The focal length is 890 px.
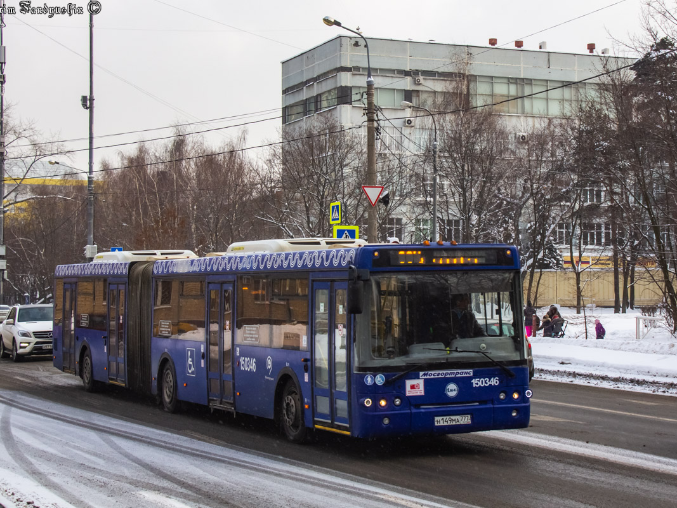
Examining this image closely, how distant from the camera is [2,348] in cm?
2731

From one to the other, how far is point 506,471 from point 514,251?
2.69 m

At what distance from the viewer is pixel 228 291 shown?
1264 centimetres

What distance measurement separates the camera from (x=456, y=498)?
742cm

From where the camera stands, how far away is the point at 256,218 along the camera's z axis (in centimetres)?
4360

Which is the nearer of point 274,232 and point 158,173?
point 274,232

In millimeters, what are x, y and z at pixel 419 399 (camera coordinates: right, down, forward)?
(867, 1549, 9498)

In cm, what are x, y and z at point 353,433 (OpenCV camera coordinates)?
(16, 191, 949)

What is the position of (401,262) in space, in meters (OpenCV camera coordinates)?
(0.69, 0.09, 9.74)

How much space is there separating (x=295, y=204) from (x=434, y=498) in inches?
1240

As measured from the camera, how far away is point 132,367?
1591 centimetres

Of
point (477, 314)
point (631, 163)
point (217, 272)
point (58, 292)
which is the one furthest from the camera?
point (631, 163)

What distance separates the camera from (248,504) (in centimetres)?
735

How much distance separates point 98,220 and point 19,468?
2357 inches

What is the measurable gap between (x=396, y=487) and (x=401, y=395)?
62.7 inches

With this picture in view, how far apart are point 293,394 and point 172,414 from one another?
3797 mm

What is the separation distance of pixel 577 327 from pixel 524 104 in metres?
30.5

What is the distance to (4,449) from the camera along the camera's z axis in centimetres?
1040

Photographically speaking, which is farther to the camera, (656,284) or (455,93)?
(455,93)

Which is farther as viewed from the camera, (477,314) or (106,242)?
(106,242)

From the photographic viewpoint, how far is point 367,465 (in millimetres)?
9213

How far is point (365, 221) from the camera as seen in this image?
1503 inches

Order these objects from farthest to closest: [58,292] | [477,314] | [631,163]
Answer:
[631,163] → [58,292] → [477,314]
